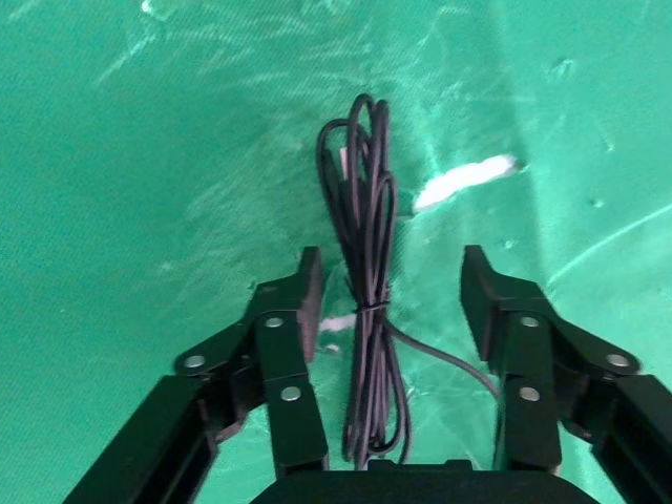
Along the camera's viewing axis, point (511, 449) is 78 millimeters out.
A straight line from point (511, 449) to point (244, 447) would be 124 millimeters long.
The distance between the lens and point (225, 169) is 164 millimeters.
